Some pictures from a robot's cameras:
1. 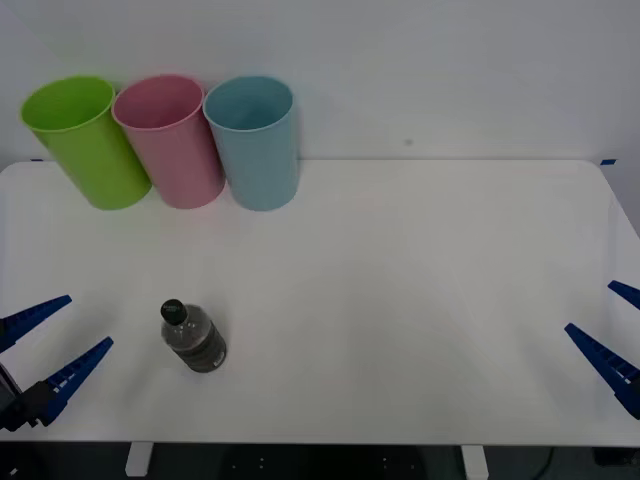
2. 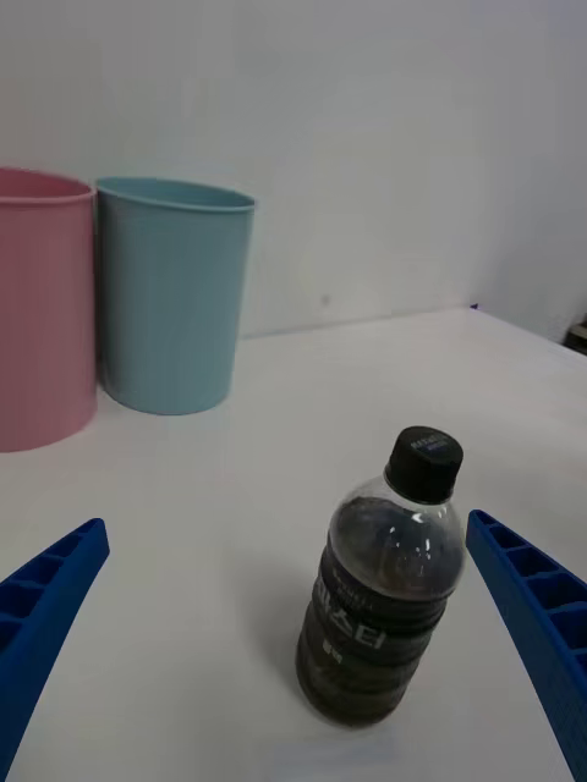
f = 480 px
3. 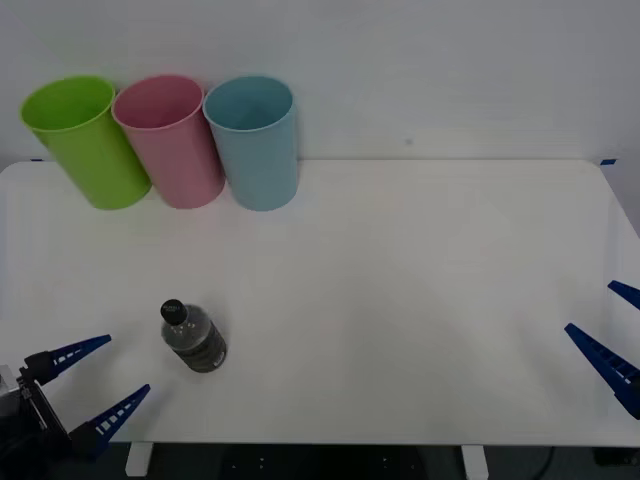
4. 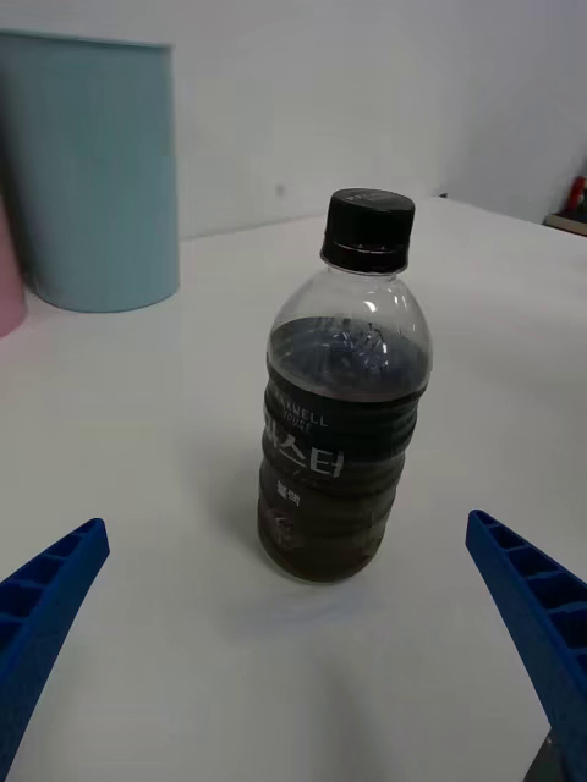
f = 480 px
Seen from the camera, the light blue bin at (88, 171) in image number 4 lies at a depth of 39 centimetres.
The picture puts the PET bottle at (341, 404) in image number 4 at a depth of 18 centimetres.
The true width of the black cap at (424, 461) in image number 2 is 3 centimetres.
